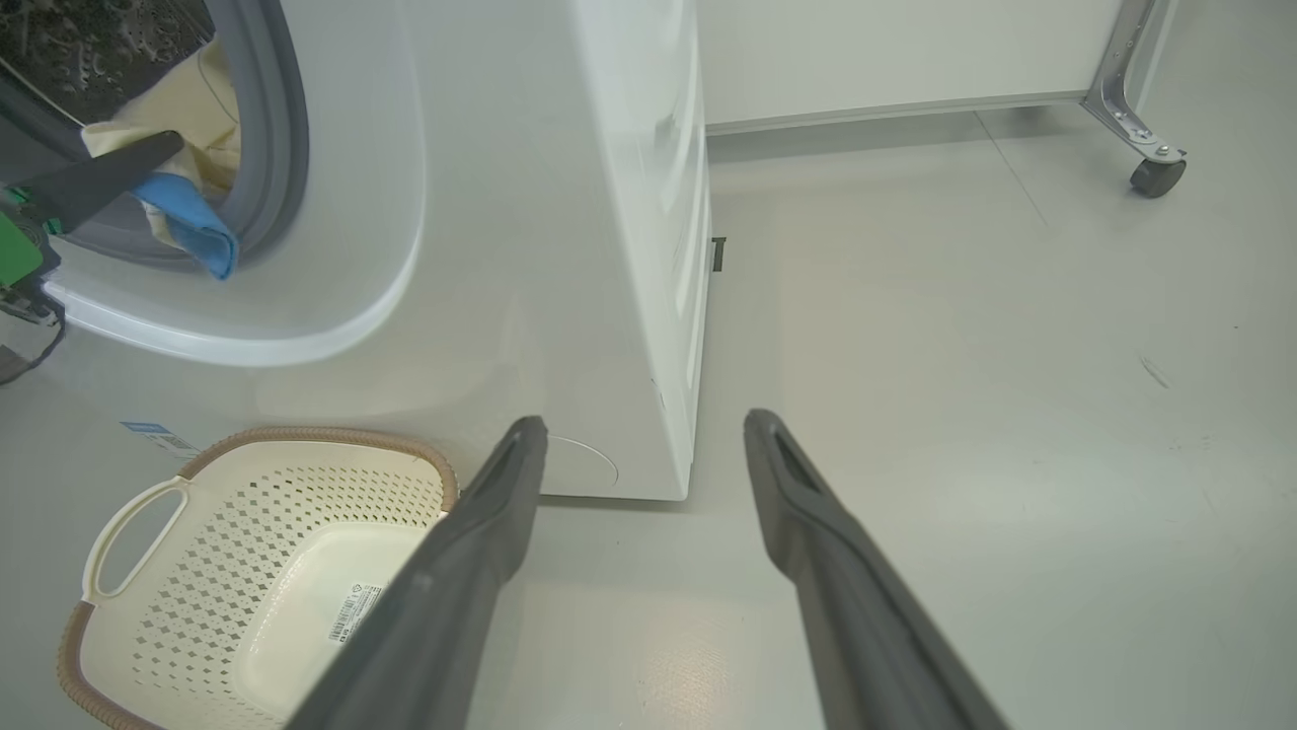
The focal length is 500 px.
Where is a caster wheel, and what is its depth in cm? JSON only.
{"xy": [1155, 178], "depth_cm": 62.6}
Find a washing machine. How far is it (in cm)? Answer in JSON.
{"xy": [466, 211], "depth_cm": 23.8}
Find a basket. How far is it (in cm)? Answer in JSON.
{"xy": [196, 652], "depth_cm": 41.6}
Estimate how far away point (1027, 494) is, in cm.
43.4
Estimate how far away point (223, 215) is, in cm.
28.2
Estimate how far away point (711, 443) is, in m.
0.52
